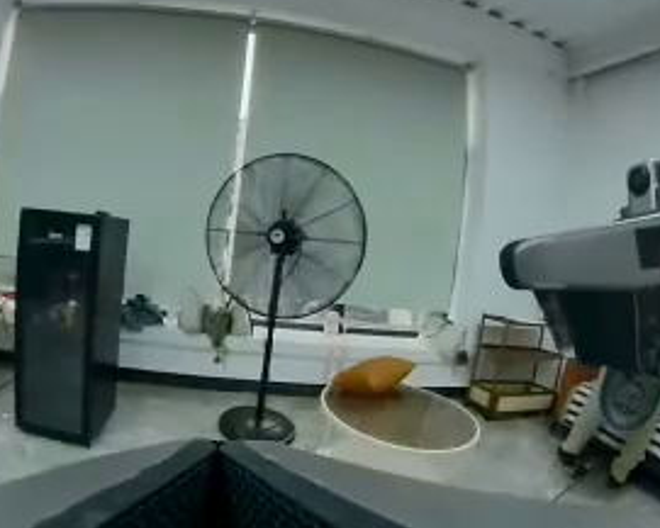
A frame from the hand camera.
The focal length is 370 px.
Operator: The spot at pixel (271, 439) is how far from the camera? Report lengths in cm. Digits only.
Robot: 180.9
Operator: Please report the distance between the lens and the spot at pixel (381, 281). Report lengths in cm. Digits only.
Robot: 284.8
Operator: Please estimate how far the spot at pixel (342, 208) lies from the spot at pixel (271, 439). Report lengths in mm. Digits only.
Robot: 1228
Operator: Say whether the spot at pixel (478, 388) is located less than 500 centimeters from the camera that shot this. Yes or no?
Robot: Yes
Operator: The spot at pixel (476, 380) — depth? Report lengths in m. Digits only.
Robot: 2.782
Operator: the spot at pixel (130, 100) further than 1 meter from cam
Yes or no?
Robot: Yes
